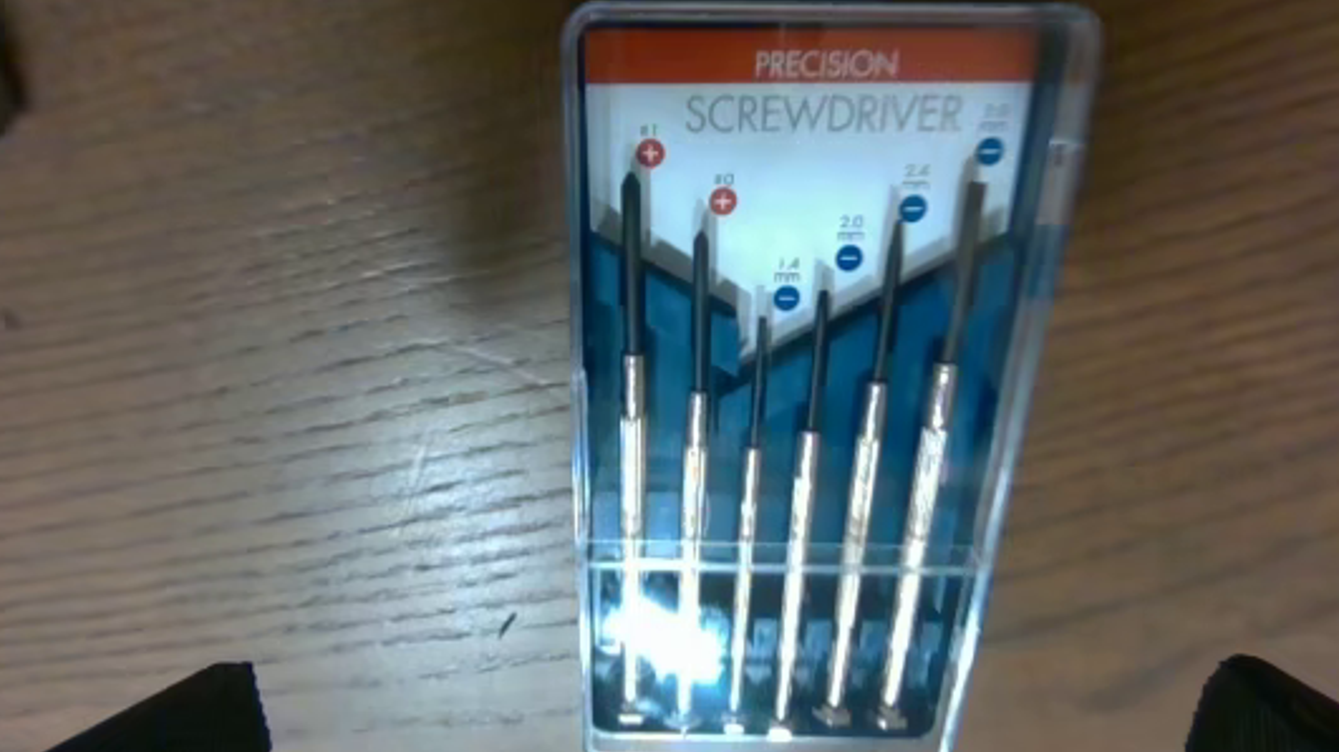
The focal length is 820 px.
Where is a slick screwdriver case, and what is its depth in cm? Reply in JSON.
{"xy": [803, 389], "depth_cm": 13.7}
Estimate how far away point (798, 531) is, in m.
0.146
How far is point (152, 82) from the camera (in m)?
0.127
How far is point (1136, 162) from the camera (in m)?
0.126
